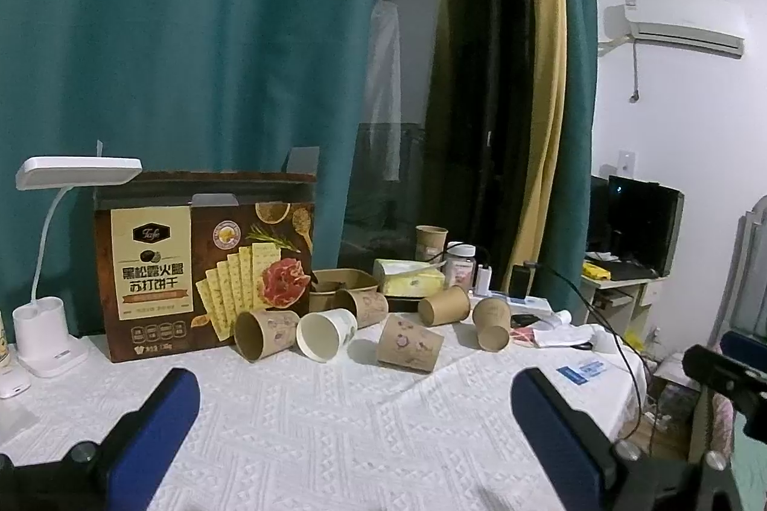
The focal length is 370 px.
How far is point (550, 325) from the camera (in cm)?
66.3
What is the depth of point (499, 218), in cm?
129.7
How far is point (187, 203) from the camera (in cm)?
45.5
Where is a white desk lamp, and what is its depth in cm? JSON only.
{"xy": [47, 351], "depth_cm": 37.7}
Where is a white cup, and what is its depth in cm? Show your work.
Position in the image: (322, 335)
Opposite edges: (303, 352), (345, 309)
Apparent size = sqrt((345 - 303)^2 + (352 - 309)^2) = 60 px
True size: about 9.2 cm
Depth = focal length * true size / apparent size = 370 * 9.2 / 60 = 56.7 cm
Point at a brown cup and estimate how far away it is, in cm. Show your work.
Position in the image: (410, 345)
Opposite edges: (381, 335), (437, 356)
Apparent size = sqrt((437 - 381)^2 + (356 - 335)^2) = 60 px
True size: about 8.5 cm
Depth = focal length * true size / apparent size = 370 * 8.5 / 60 = 52.4 cm
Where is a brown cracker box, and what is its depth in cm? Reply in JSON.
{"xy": [181, 261], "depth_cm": 47.0}
